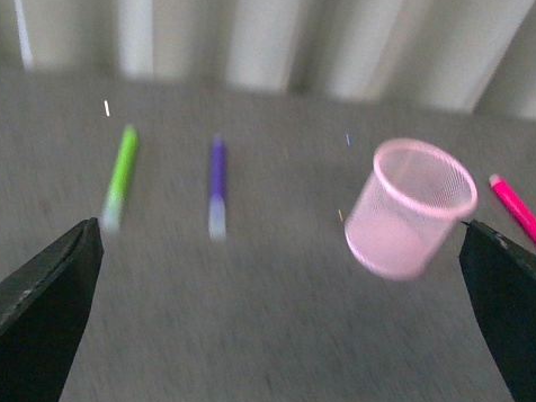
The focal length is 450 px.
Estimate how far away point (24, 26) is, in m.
0.568
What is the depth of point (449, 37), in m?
0.625
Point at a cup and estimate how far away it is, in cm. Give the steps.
Position in the image: (419, 188)
Opposite edges: (377, 274), (440, 149)
Span in the image = √((440 - 377)² + (274 - 149)²) = 140 px
Real span ≈ 13.1 cm
Distance = focal length × real span / span in the image = 450 × 13.1 / 140 = 42.1 cm
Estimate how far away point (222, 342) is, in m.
0.347
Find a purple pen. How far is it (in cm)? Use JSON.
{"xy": [216, 219], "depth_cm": 44.5}
